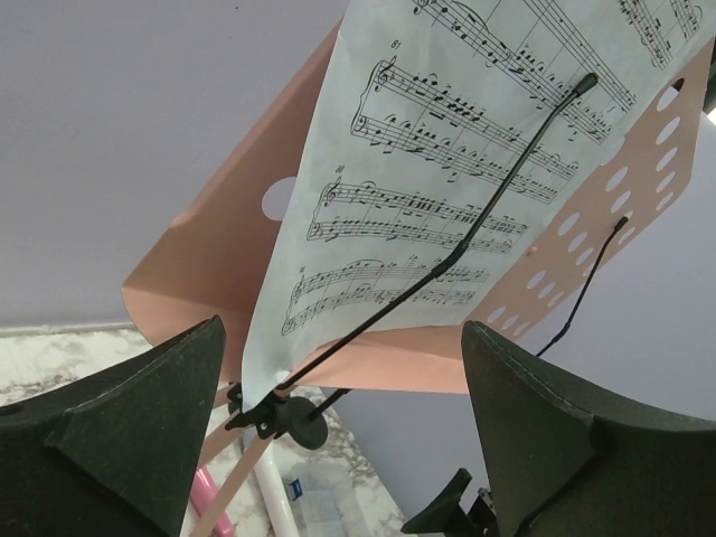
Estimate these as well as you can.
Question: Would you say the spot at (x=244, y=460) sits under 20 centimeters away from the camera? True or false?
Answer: false

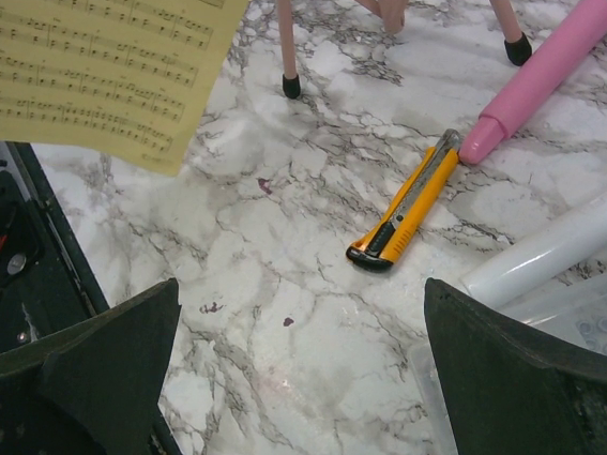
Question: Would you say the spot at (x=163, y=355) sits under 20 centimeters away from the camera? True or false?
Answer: true

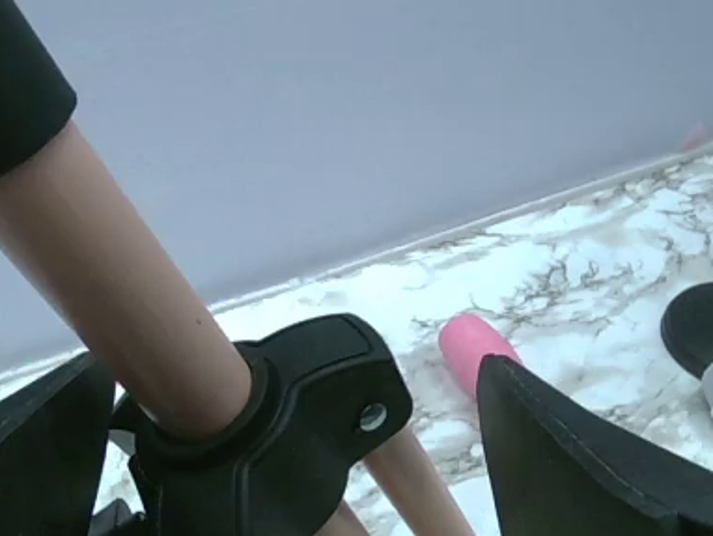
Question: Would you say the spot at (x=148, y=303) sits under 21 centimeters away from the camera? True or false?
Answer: true

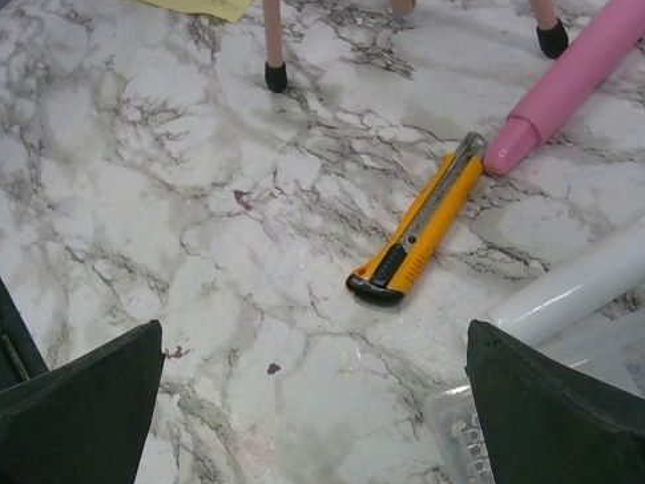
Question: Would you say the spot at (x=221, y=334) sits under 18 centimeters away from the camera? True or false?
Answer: false

